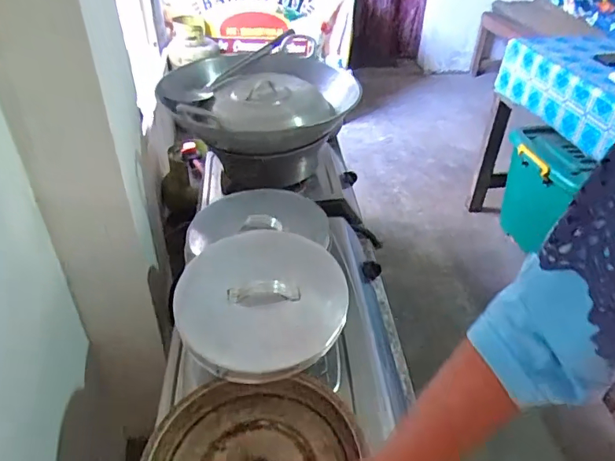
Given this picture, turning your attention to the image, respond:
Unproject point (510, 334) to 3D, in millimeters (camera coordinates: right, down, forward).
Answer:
(157, 81, 361)

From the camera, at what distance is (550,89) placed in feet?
4.362

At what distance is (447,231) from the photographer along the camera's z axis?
1.820 metres

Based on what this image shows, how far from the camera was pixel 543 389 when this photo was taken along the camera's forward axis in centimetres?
35.6

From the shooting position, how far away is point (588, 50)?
4.669 feet

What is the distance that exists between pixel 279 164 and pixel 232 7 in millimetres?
1880

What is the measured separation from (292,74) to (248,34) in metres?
1.692

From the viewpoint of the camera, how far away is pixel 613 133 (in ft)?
3.790

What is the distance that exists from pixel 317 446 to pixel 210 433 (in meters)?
0.140

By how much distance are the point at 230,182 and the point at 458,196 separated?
3.930ft

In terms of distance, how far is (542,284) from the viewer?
1.171 ft

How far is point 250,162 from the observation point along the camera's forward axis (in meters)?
1.021

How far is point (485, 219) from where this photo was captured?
1880mm

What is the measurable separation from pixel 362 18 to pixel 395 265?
5.573ft

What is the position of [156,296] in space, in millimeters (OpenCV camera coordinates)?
(-329, 145, 1018)

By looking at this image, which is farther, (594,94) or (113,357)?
(594,94)

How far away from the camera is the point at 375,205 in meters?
1.910

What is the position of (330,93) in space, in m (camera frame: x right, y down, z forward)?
(0.056, -0.329, 1.120)

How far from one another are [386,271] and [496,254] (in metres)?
0.445

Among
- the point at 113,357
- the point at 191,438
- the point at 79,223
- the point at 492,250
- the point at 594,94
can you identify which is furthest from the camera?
the point at 492,250

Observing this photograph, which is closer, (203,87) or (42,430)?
(42,430)

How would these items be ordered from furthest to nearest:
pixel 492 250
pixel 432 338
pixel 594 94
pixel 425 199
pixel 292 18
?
pixel 292 18, pixel 425 199, pixel 492 250, pixel 432 338, pixel 594 94
